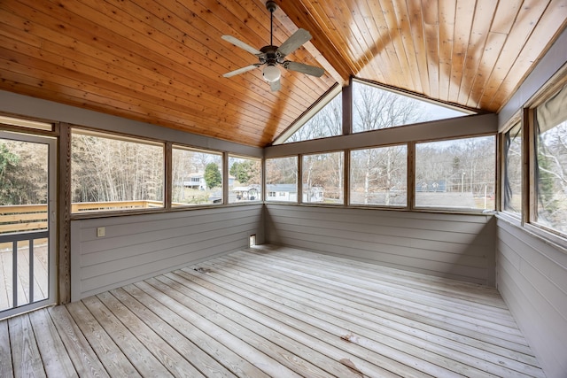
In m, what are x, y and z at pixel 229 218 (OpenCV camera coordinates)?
(-1.14, 0.62, 5.02)

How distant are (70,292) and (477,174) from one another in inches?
225

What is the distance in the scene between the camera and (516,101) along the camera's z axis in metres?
2.56

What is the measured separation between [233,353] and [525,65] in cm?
364

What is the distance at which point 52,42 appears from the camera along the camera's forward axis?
2209mm

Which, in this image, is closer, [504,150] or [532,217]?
[532,217]

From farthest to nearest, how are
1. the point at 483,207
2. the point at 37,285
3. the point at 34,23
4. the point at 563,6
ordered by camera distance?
the point at 483,207, the point at 37,285, the point at 34,23, the point at 563,6

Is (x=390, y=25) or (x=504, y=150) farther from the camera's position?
(x=504, y=150)

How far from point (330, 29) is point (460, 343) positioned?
3.52 meters

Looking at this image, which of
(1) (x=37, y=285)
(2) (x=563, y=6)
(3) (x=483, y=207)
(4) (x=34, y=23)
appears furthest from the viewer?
(3) (x=483, y=207)

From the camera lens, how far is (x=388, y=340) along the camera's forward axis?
2.18 meters

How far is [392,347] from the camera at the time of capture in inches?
82.0

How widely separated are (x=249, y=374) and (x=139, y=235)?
271 cm

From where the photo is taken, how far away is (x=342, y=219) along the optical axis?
462 centimetres

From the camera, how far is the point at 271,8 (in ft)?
8.22

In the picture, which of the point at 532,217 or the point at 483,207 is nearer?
the point at 532,217

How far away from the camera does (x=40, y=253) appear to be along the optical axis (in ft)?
9.11

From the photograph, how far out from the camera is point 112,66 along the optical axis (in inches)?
104

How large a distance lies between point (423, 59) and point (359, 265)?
3.23m

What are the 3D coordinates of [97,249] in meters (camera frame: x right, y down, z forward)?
(-2.47, 0.80, 3.13)

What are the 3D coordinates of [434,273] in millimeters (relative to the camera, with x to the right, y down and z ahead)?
(2359, 1315, 3689)

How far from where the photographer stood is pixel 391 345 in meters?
2.11

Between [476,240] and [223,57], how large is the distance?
432 centimetres
